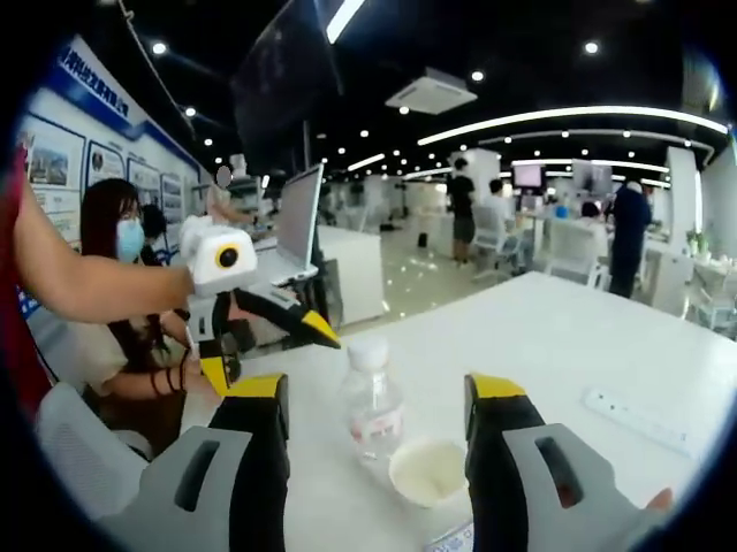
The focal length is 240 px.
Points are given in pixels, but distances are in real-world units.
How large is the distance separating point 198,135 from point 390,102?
331.8cm

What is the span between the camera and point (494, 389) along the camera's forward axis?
8.1 cm

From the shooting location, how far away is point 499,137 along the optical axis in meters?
4.229

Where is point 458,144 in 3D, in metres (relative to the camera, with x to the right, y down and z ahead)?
(1.888, -2.835, 4.689)

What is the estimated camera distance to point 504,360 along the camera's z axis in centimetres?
39.3

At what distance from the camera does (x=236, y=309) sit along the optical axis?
256 mm

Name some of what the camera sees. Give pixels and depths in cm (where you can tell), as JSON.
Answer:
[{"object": "bottle", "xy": [371, 406], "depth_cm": 18.8}, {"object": "laptop", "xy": [294, 219], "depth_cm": 64.1}, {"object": "mask", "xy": [130, 240]}, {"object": "white power strip", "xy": [639, 415]}]

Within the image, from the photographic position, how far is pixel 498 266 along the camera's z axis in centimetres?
293.1

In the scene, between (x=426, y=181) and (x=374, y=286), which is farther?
(x=426, y=181)

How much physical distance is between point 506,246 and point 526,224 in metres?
0.822

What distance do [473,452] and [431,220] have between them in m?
4.771

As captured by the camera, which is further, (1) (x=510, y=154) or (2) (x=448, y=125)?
(1) (x=510, y=154)

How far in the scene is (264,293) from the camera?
0.250 m

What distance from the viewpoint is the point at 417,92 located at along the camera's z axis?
2.448 meters

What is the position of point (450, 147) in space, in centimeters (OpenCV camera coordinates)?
(171.3, -276.5, 477.5)

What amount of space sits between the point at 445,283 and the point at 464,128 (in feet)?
10.383

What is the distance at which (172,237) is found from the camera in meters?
2.565

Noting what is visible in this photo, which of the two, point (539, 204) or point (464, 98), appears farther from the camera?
point (539, 204)
